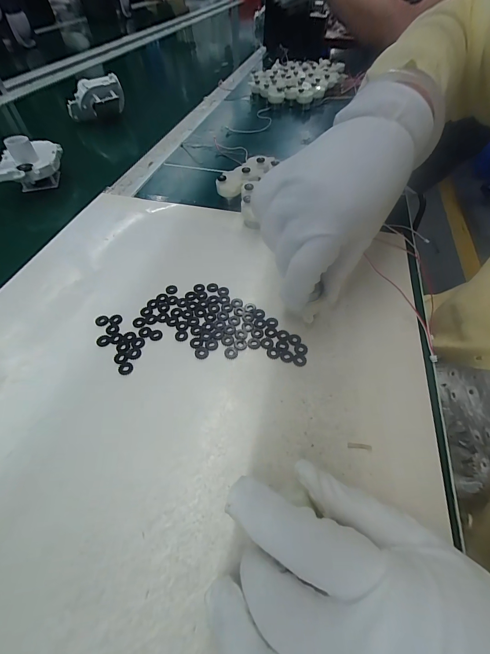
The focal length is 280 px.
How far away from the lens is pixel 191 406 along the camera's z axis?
0.662 ft

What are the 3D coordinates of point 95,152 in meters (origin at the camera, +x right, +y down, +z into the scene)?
(-0.291, -0.340, 0.542)

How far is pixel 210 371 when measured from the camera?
21.7 centimetres

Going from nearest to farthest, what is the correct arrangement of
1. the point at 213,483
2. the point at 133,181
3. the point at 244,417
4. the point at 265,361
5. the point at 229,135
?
the point at 213,483, the point at 244,417, the point at 265,361, the point at 133,181, the point at 229,135

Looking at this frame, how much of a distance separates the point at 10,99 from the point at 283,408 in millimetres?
861

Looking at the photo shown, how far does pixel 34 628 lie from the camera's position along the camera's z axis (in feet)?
0.44

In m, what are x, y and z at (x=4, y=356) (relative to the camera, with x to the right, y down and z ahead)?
(-0.194, 0.024, 0.224)

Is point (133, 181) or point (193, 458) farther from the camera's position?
point (133, 181)

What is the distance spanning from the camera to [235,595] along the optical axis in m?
0.13

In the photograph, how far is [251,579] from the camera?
12.2cm

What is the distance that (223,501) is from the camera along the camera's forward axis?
167 millimetres

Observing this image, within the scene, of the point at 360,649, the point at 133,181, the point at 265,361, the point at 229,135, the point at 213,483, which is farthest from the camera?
the point at 229,135

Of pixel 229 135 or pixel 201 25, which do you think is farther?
pixel 201 25

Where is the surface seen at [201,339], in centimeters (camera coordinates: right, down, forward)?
(-3.7, 1.1, 23.3)

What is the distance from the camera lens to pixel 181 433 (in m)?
0.19

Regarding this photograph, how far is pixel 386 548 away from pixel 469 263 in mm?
1699

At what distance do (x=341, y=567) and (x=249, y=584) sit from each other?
0.04 metres

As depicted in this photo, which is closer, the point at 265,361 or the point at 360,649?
the point at 360,649

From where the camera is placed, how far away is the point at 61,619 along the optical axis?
5.38 inches

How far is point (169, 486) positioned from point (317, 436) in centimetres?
10.0

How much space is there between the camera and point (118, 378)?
21.2 centimetres

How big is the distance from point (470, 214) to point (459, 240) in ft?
1.59

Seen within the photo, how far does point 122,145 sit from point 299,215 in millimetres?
600
